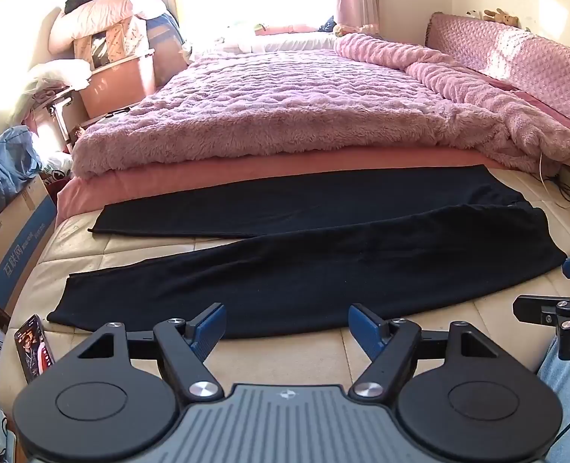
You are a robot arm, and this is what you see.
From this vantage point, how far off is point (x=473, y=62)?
137.4 centimetres.
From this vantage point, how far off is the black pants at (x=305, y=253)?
40.8 centimetres.
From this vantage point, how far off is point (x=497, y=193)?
48.0 centimetres.
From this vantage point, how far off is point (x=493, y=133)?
59.8 centimetres.
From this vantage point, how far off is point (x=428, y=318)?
31.5 centimetres.
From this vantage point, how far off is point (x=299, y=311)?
34.2 centimetres.
